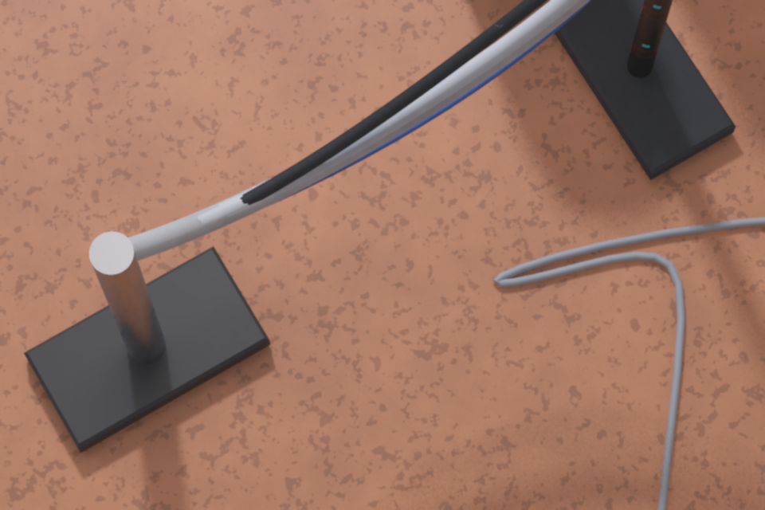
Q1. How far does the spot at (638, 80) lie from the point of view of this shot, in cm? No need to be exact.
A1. 139 cm.

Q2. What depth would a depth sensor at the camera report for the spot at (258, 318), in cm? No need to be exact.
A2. 137 cm.

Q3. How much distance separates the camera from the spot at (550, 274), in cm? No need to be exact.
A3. 137 cm.

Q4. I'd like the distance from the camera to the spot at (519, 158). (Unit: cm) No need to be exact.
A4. 140 cm.

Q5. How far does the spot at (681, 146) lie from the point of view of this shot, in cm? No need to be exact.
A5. 138 cm.

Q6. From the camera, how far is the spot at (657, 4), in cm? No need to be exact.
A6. 129 cm.

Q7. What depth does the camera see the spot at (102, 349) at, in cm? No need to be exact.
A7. 135 cm.

